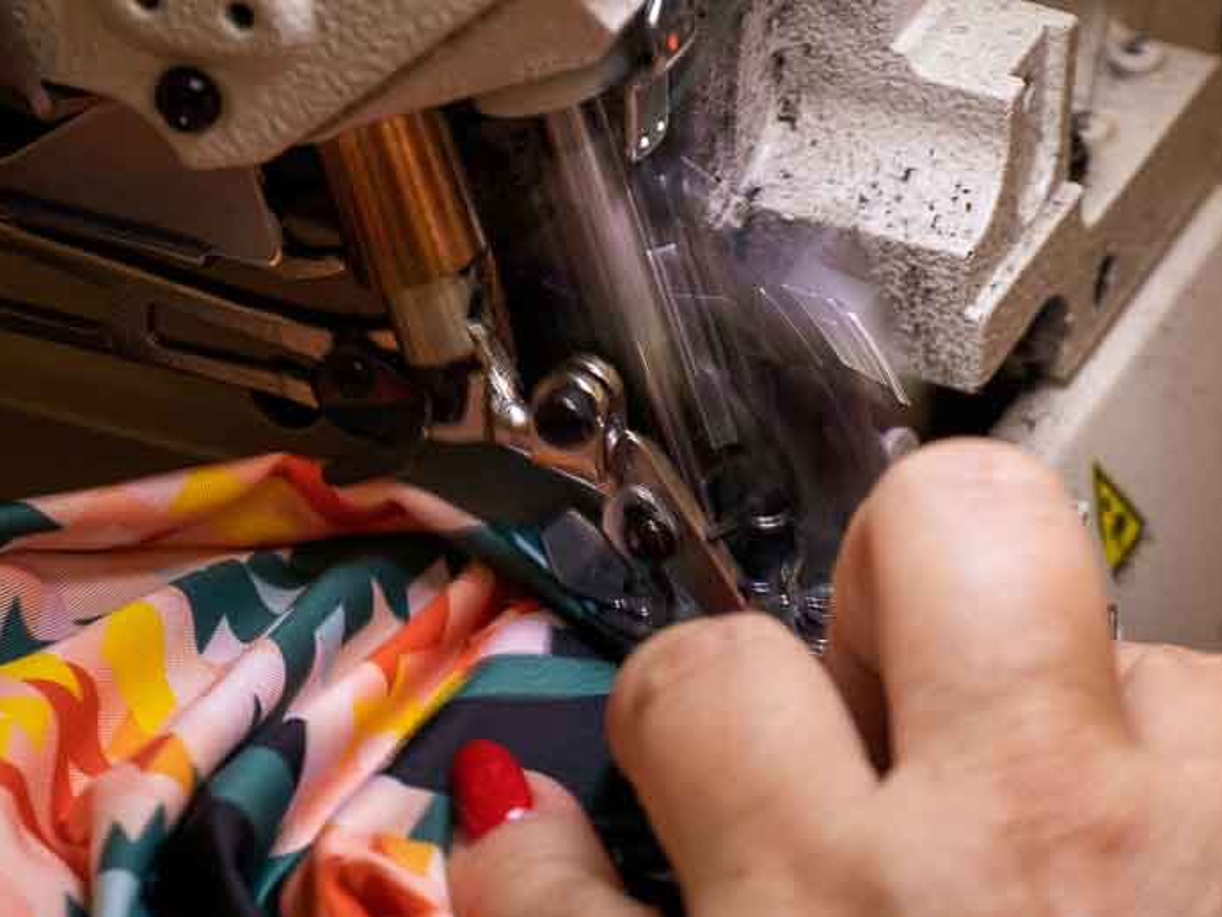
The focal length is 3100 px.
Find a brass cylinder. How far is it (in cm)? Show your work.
Pixel: (411, 228)
Endpoints: (380, 121), (450, 363)
Span in the image = √((450 - 380)² + (363 - 121)²) = 252 px
Actual span ≈ 3.5 cm
Distance = focal length × actual span / span in the image = 3100 × 3.5 / 252 = 43.1 cm
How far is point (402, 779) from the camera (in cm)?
44.8
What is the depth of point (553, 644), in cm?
47.7
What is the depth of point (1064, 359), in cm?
53.3
